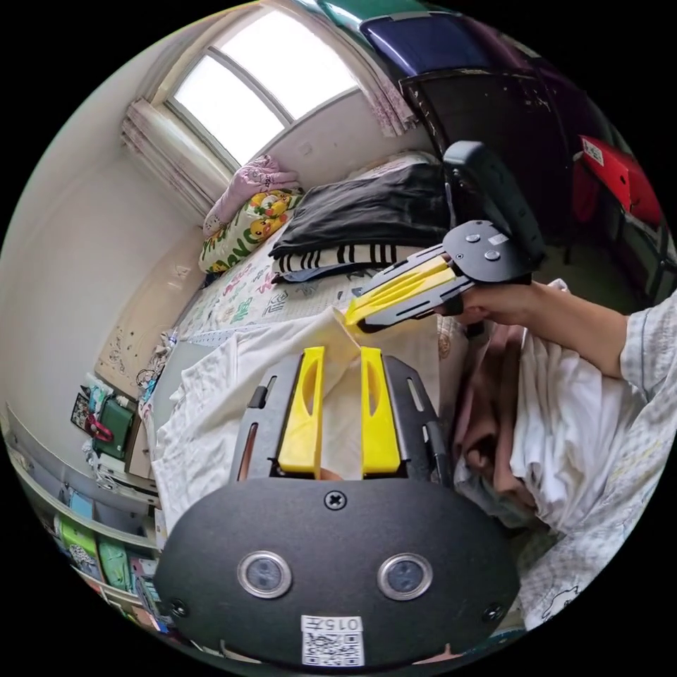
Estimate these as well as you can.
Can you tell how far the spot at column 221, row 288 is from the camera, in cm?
Somewhere near 138.9 cm.
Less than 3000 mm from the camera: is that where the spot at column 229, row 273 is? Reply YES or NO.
YES.
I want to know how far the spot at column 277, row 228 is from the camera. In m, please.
I'd estimate 1.408 m.
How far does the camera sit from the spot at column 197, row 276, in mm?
Estimated at 2323 mm.
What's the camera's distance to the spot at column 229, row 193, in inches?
It's roughly 49.8 in from the lens.
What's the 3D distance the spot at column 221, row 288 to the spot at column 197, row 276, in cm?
Somewhere around 155.2 cm.
